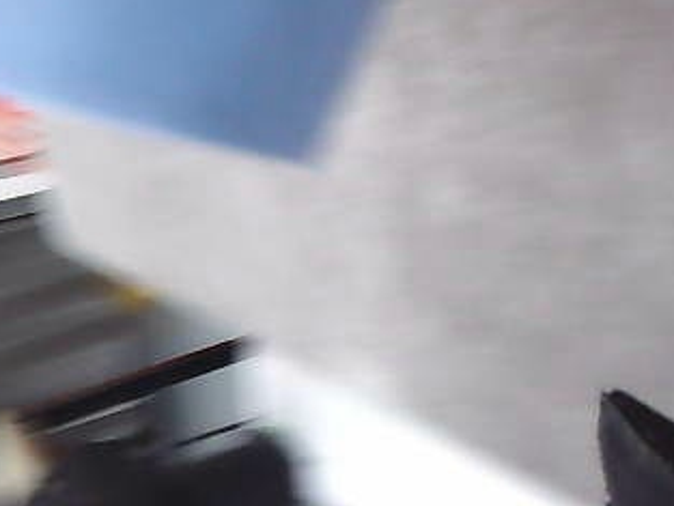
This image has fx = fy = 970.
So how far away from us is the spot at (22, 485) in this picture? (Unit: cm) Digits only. 50.6
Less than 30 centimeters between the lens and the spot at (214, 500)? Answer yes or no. No.
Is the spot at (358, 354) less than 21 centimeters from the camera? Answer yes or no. No.
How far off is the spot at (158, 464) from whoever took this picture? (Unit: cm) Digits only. 51.0
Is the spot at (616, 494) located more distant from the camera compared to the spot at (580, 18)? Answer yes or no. No.
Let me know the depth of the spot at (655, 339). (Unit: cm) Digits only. 27.1
